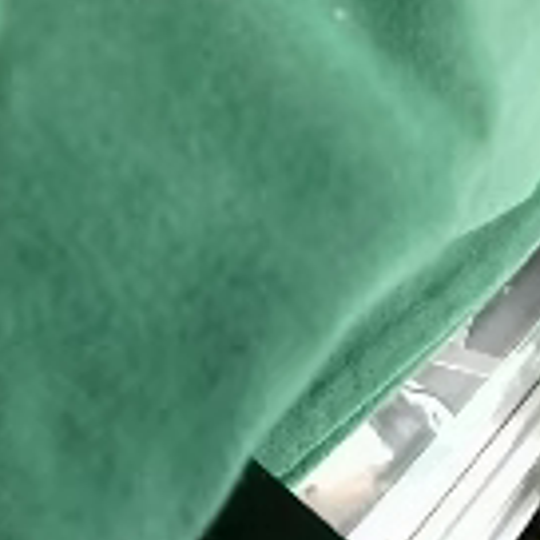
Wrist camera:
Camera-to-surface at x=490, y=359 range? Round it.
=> That's 42 centimetres.
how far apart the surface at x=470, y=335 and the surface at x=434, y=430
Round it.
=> Approximately 5 centimetres.
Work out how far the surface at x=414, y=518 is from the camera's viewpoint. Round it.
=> The surface at x=414, y=518 sits about 43 centimetres away.
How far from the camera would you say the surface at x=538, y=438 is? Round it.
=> It's 52 centimetres away.
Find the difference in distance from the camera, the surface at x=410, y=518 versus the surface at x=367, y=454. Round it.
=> by 6 centimetres
